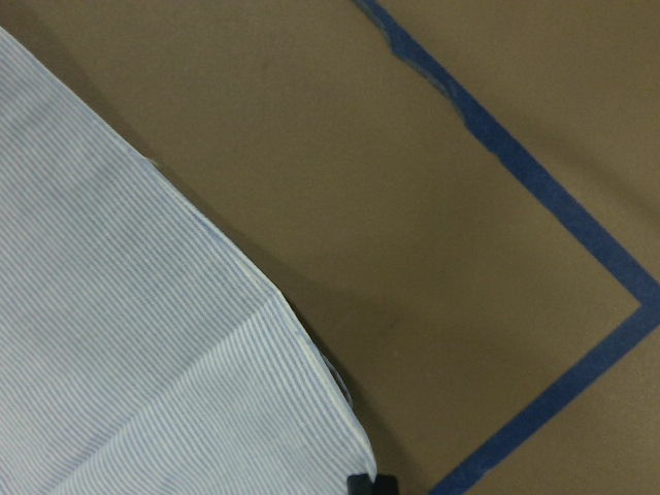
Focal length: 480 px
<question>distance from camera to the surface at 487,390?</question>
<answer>7.5 inches.</answer>
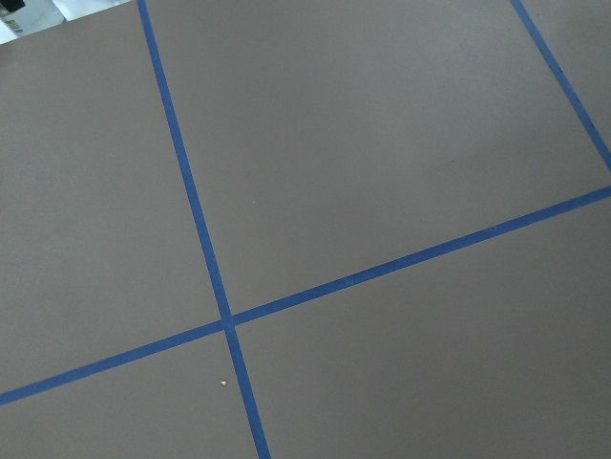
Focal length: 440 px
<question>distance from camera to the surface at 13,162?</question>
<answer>18.7 inches.</answer>
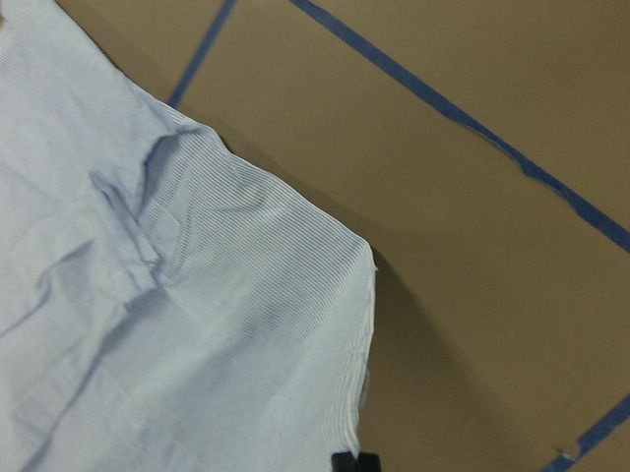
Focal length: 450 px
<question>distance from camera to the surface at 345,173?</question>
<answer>13.3 inches.</answer>
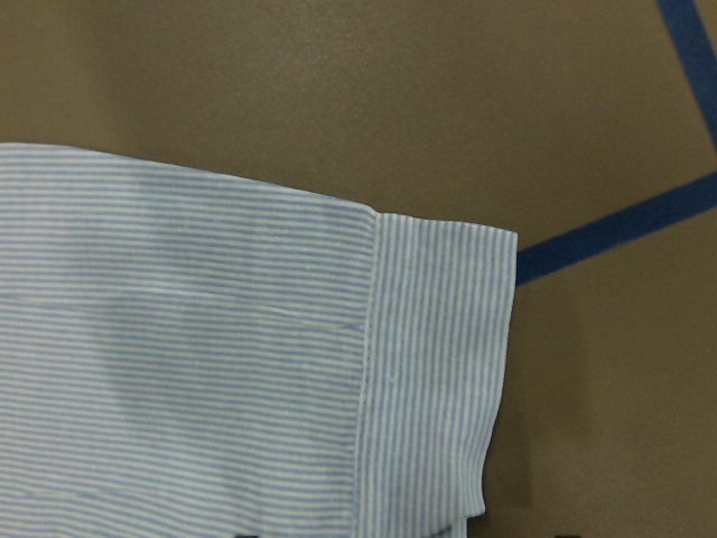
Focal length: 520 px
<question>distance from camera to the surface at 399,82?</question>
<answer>6.5 inches.</answer>
